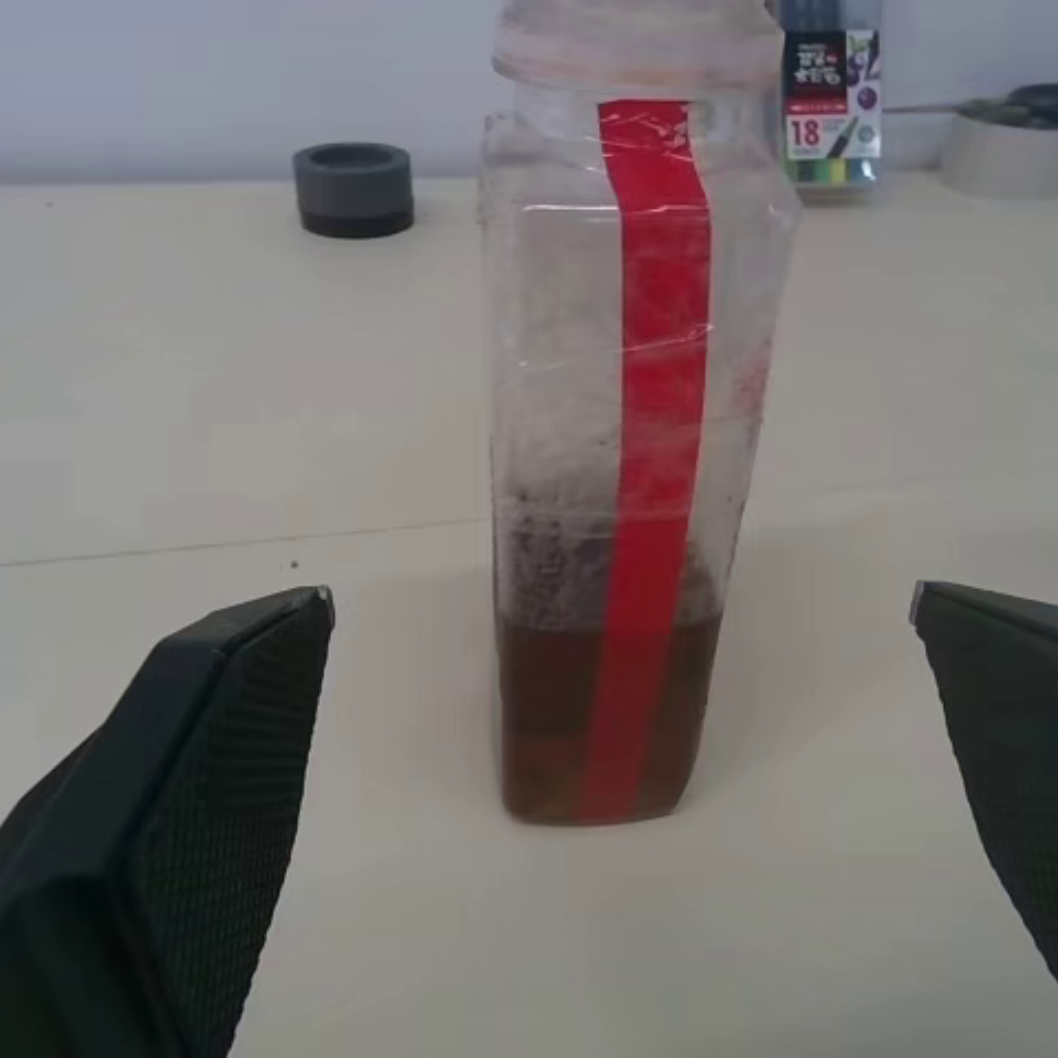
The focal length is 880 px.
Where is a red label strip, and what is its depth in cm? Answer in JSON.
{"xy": [664, 208], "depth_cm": 11.6}
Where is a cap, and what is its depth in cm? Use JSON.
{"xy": [351, 186], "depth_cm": 45.3}
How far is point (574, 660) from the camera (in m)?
0.15
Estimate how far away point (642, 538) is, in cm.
14.1
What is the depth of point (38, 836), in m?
0.06
